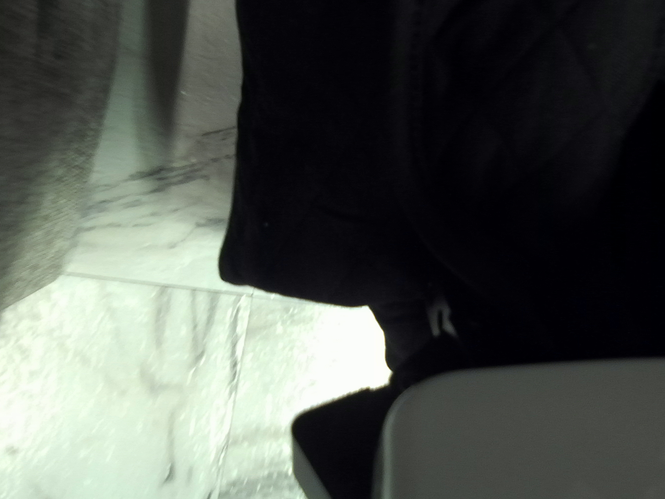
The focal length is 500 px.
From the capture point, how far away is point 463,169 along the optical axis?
105 mm

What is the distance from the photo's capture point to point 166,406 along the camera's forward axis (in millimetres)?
269

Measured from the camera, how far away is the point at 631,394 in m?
0.07

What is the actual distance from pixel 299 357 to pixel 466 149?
0.20 metres

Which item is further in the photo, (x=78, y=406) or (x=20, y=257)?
(x=78, y=406)

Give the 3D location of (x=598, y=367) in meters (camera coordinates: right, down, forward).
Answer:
(0.041, 0.018, 0.078)

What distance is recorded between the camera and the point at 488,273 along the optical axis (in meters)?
0.10

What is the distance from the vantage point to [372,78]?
10.3cm

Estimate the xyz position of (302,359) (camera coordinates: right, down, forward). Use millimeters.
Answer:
(-17, 63, 286)

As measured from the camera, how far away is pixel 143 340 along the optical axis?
258 mm

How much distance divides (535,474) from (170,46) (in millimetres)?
234

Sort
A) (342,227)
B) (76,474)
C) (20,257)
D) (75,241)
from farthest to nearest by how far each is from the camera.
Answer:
(76,474), (75,241), (20,257), (342,227)

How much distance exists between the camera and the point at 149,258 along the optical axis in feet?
0.82

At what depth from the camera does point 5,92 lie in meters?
0.13

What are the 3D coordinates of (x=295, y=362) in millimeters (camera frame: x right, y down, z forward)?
(-21, 65, 285)

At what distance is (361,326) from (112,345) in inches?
5.39

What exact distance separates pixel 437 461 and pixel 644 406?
31 mm

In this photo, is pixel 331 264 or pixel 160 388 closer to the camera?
pixel 331 264

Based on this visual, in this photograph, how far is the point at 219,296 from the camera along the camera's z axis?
0.866 feet

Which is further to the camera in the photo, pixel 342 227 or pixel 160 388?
pixel 160 388

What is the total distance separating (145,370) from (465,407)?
0.23 metres

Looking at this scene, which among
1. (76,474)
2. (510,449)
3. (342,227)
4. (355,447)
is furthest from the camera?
(76,474)

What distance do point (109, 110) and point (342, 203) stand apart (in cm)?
16.9
